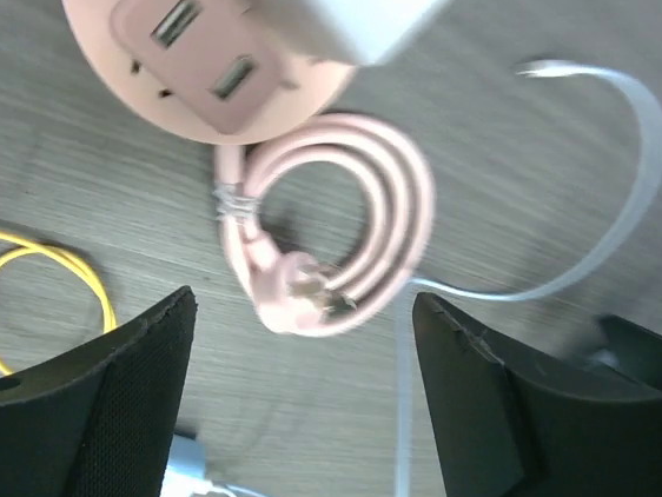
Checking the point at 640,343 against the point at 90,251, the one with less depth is the point at 90,251.
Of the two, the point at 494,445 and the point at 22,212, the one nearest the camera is the point at 494,445.
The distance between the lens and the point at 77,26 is 0.135 meters.
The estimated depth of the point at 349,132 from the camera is 0.204 meters.
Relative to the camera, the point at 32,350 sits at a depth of 0.203 meters.
